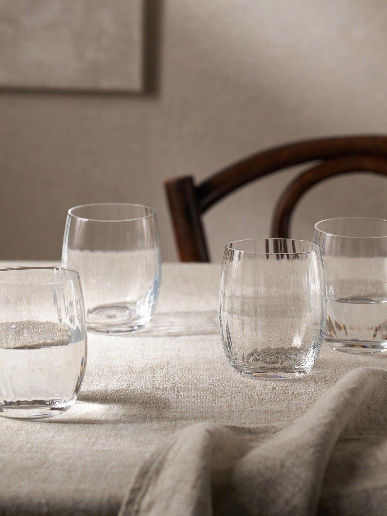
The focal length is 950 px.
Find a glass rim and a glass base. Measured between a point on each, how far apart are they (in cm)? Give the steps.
Glass rim: at (277, 252), depth ≈ 73.1 cm
Glass base: at (269, 373), depth ≈ 72.2 cm
Gap in the image plane ≈ 9.2 cm
Depth gap = 73.1 - 72.2 = 0.9 cm
Total distance = sqrt(gap in the image plane^2 + depth gap^2) = sqrt(9.2^2 + 0.9^2) = 9.2 cm
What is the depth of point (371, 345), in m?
0.79
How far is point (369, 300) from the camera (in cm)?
77.3
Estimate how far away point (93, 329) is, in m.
0.83
